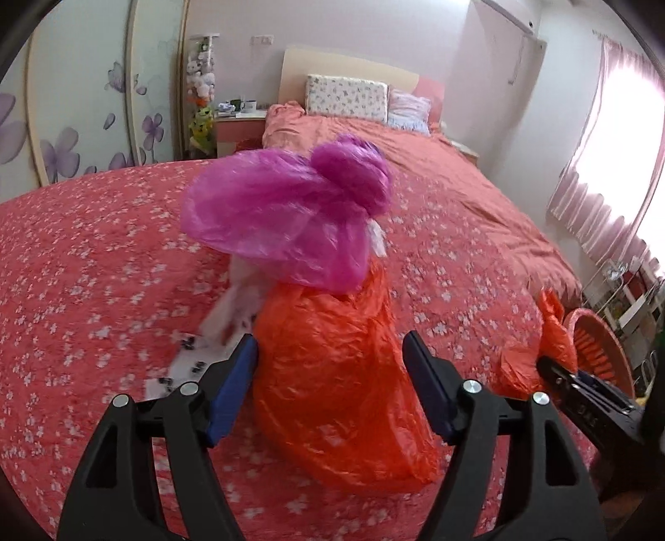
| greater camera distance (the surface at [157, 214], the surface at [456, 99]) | The surface at [456, 99]. |
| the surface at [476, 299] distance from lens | 22.1 cm. |
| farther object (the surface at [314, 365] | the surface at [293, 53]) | The surface at [293, 53]. |
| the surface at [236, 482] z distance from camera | 9.3 cm. |
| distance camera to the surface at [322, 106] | 164.8 cm. |
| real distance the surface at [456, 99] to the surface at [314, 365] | 287.4 cm. |
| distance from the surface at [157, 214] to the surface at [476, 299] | 34.5 cm. |
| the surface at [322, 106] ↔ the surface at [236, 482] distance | 206.5 cm. |
